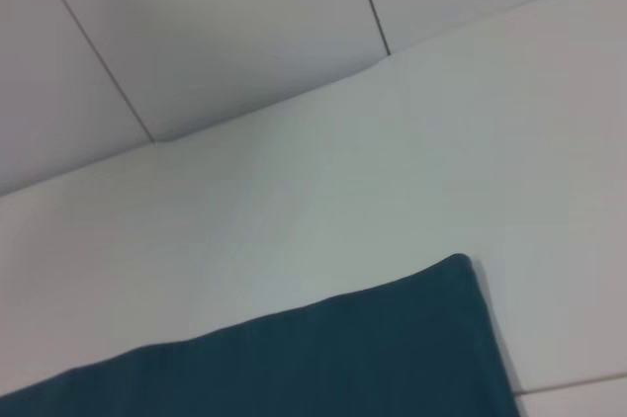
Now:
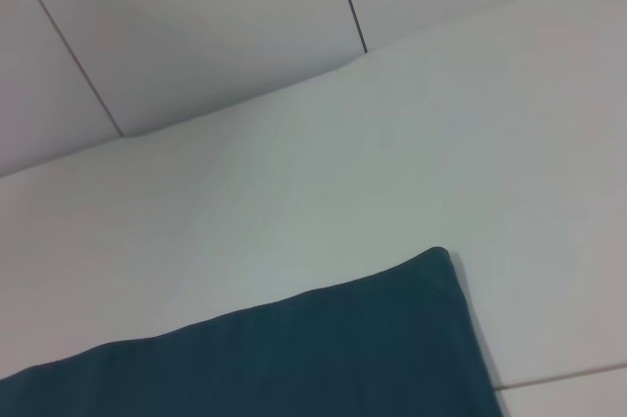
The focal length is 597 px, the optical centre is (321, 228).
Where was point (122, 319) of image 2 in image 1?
[156, 323]
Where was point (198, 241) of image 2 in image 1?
[226, 246]
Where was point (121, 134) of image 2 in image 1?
[151, 140]
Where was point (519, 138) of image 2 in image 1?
[540, 142]
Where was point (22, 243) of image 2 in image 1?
[59, 248]
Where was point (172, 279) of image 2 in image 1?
[202, 283]
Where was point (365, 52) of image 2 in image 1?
[387, 55]
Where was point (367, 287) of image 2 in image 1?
[390, 292]
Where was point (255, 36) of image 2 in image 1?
[279, 41]
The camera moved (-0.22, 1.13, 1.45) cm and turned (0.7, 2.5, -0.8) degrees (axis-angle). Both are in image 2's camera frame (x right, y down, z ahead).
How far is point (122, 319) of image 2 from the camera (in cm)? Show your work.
Same point in image 1: (156, 323)
Lens distortion: small
With the camera's turn undone = (156, 323) rotated by (-0.7, -2.5, 0.8) degrees = (126, 329)
Shift in y = 329 - 319 = 10 px
Pixels from centre = 329 - 228 = 101 px
Depth = (focal length · move down - pixels from centre · move ahead) / shift = (597 · 1.13 - 101 · 1.45) / 10 = (674.61 - 146.45) / 10 = 528.16 / 10 = 52.8 cm
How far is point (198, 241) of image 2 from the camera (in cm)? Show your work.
Same point in image 1: (226, 246)
Lens distortion: small
With the camera's turn undone = (226, 246) rotated by (-0.7, -2.5, 0.8) degrees = (199, 252)
Shift in y = 252 - 241 = 11 px
Pixels from centre = 252 - 228 = 24 px
Depth = (focal length · move down - pixels from centre · move ahead) / shift = (597 · 1.13 - 24 · 1.45) / 11 = (674.61 - 34.8) / 11 = 639.81 / 11 = 58.2 cm
